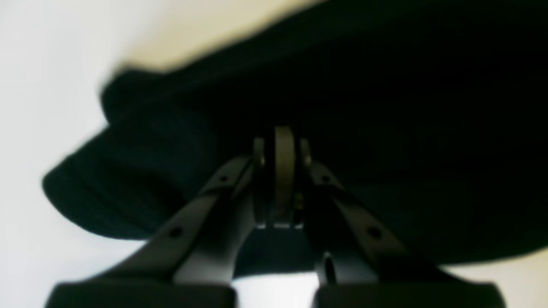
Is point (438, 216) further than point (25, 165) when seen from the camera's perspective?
No

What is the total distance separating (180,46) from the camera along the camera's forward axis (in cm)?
14.9

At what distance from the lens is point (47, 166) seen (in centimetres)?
16.9

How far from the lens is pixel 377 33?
0.114 metres

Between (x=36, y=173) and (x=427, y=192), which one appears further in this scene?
(x=36, y=173)

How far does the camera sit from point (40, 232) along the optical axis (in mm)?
172

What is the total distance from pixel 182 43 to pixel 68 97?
9.6cm

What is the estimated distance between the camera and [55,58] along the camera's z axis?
16.9 cm

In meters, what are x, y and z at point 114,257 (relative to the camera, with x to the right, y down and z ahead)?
(-0.109, 0.067, 0.153)

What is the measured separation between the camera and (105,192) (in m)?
0.139

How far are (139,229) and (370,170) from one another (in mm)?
141

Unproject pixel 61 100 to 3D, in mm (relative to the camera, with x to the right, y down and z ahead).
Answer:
(-159, -41, 168)

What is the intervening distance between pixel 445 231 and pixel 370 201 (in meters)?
0.043

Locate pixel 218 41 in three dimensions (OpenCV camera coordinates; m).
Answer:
(-0.038, -0.071, 0.144)

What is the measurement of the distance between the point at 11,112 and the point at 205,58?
6.61 inches

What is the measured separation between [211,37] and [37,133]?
153 mm

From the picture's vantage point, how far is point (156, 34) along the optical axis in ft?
0.503

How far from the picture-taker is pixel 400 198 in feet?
0.418

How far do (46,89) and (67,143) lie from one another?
0.046 meters

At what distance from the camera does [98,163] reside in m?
0.141
